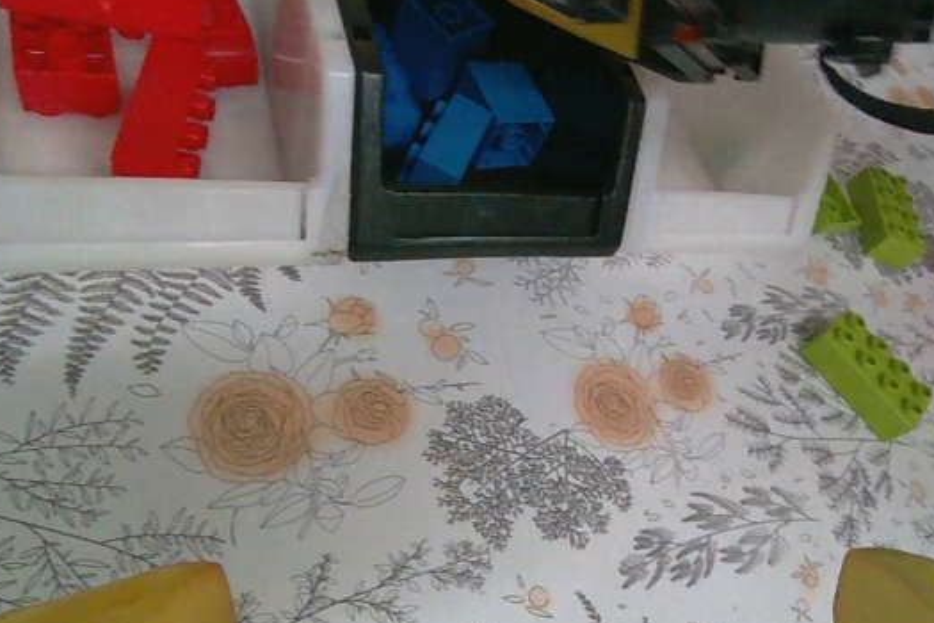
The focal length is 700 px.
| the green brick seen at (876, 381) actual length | 0.065 m. |
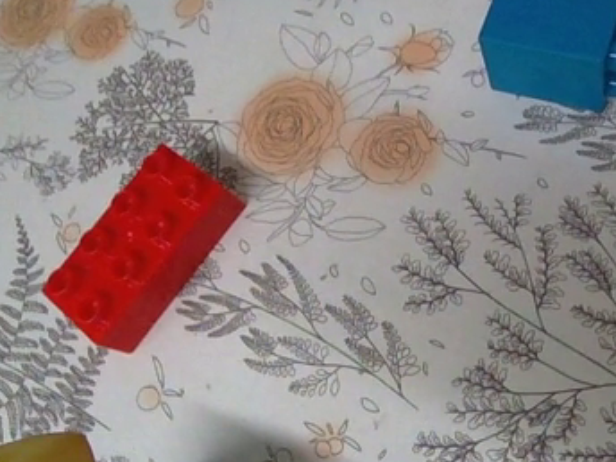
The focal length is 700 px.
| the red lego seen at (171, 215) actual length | 0.063 m. |
